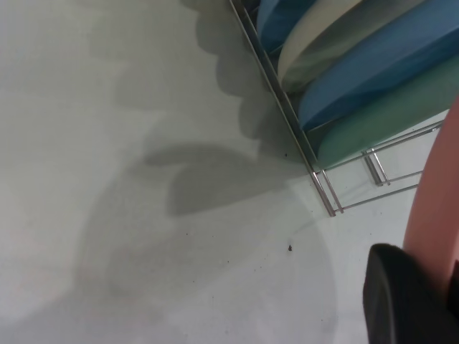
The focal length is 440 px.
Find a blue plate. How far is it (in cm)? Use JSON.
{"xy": [421, 39], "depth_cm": 23.9}
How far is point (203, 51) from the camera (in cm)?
34.5
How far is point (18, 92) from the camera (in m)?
0.253
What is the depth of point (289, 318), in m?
0.324
